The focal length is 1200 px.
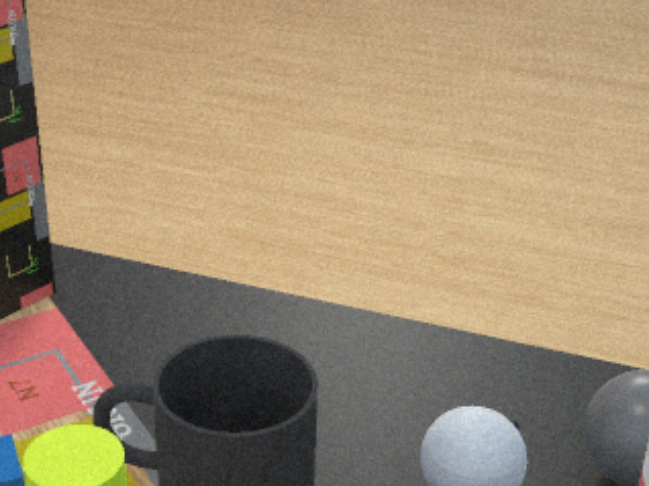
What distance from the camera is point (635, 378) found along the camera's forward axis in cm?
67.1

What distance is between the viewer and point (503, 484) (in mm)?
641

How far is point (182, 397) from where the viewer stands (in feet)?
2.188

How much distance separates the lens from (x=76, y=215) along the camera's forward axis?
2.408 metres

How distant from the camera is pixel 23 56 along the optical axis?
2.429ft

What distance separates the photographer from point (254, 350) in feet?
2.189

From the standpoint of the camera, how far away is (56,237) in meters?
2.331

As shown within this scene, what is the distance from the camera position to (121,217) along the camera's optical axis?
7.895ft

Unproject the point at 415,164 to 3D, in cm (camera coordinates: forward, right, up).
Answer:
(263.6, 19.4, 17.0)

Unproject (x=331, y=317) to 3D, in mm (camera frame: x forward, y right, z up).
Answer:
(825, 5, -51)

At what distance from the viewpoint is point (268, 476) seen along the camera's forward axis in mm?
612
